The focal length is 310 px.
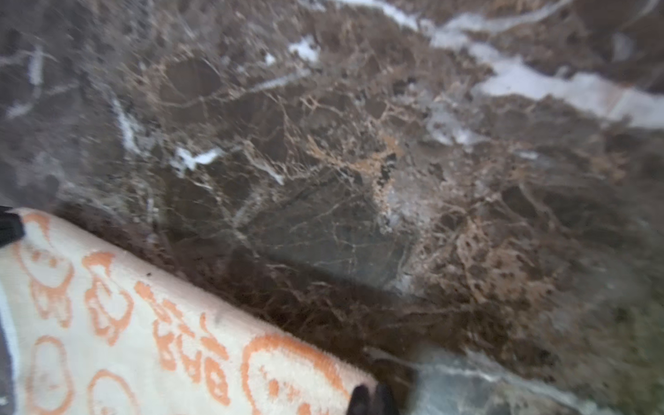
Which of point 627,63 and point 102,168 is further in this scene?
point 102,168

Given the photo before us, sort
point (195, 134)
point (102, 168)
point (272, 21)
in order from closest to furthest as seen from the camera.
point (272, 21) < point (195, 134) < point (102, 168)

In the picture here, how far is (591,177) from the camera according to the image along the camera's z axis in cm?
8.0

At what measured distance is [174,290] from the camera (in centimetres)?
14.7

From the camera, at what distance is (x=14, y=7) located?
0.702 feet

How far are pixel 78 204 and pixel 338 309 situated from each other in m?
0.170

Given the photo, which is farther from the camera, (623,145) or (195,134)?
(195,134)

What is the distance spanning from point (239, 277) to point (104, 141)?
10.7 cm

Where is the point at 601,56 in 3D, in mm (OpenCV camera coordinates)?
(74, -39, 78)

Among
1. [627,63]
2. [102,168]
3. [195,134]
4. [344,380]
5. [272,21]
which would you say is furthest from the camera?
[102,168]

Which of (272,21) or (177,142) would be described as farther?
(177,142)

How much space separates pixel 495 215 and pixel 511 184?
10mm

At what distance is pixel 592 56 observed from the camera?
79mm

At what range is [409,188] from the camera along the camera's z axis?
0.105m

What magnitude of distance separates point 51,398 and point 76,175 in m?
0.143

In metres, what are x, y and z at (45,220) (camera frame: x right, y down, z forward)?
(-0.159, 0.008, 0.196)

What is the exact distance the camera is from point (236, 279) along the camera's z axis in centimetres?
14.5

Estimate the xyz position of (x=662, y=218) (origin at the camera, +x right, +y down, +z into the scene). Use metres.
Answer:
(0.089, 0.003, 0.072)

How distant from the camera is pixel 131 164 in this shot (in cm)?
17.4

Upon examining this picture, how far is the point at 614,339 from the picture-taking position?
0.255 feet

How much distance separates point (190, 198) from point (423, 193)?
0.110 meters

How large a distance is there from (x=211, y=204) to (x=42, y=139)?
137 millimetres

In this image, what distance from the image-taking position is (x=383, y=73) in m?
0.108
